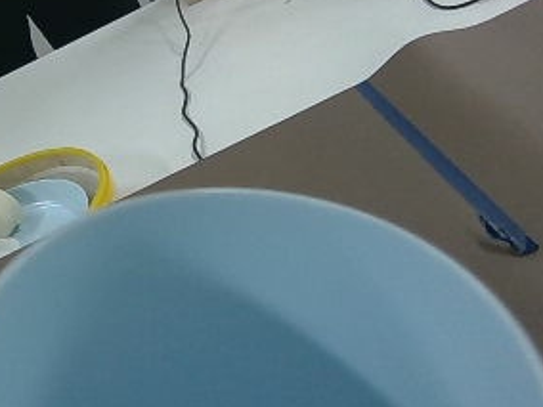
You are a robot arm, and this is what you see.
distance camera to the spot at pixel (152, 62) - 109.0 centimeters
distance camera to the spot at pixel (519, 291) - 42.7 centimeters
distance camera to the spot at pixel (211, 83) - 97.6 centimeters
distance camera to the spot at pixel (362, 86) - 62.1 centimeters
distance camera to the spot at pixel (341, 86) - 86.2 centimeters
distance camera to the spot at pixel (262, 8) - 108.7 centimeters
